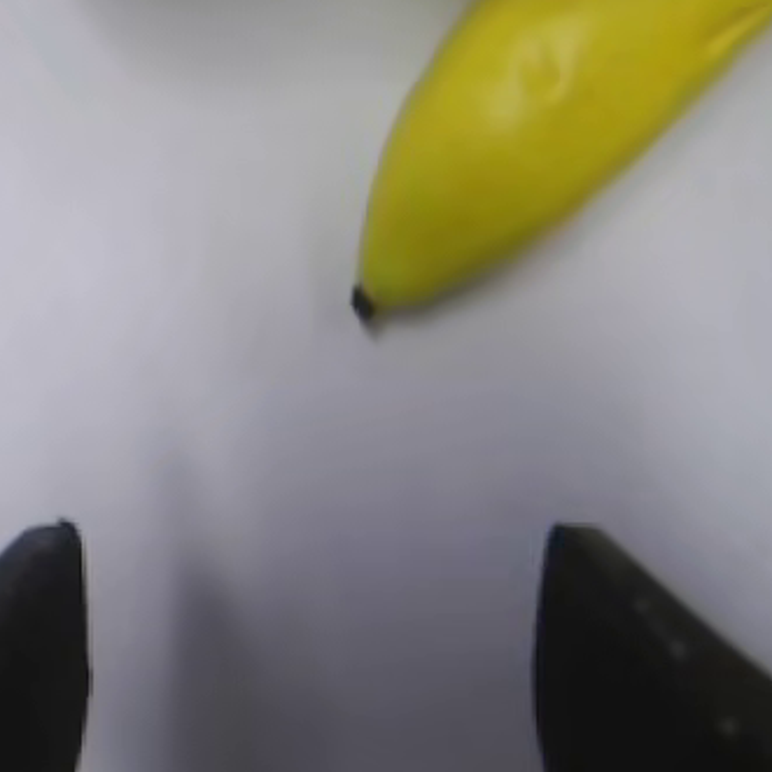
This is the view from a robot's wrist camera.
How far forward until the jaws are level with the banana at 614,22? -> about 56 mm
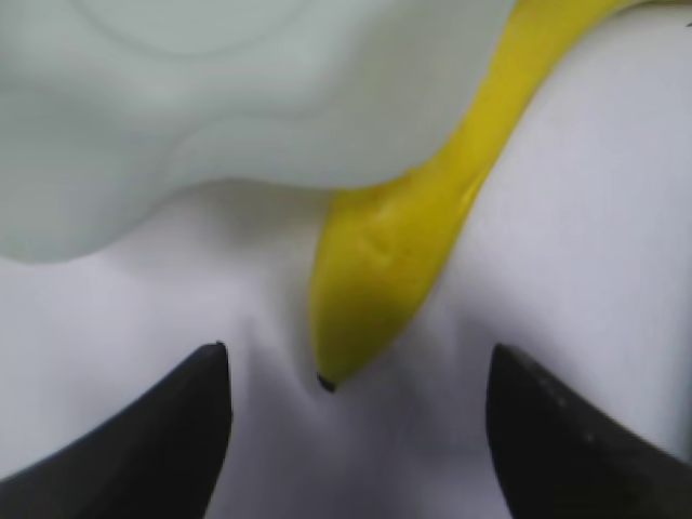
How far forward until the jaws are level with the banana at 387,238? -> about 22 mm
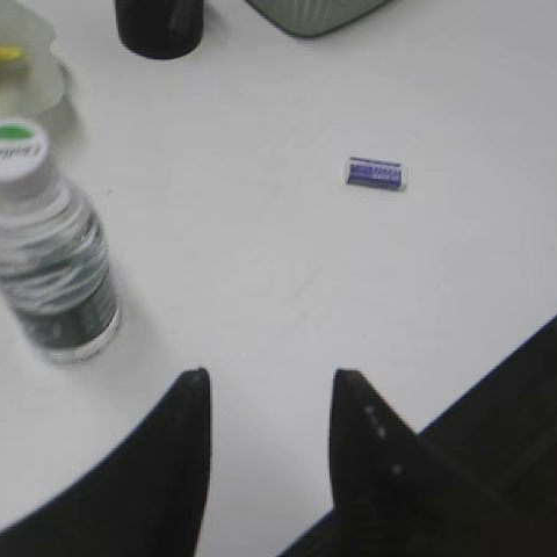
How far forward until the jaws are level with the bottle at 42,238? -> about 132 mm
